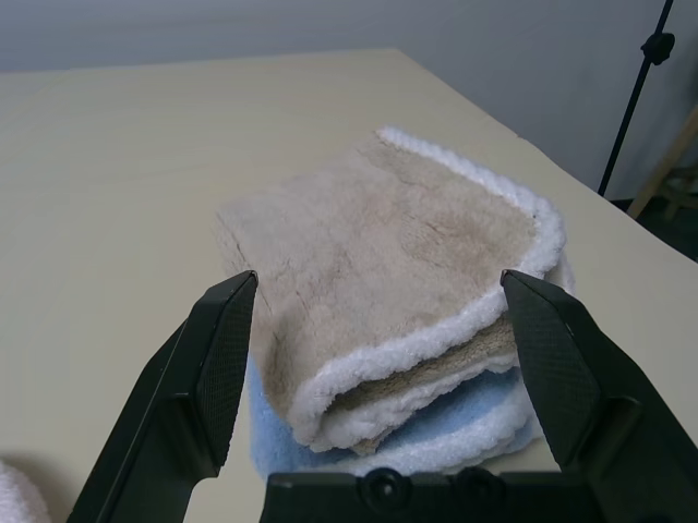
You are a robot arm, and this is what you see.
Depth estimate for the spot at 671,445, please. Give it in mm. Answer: About 66 millimetres.
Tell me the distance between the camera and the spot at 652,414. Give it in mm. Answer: About 70 millimetres.
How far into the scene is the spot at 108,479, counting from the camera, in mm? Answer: About 64 millimetres.
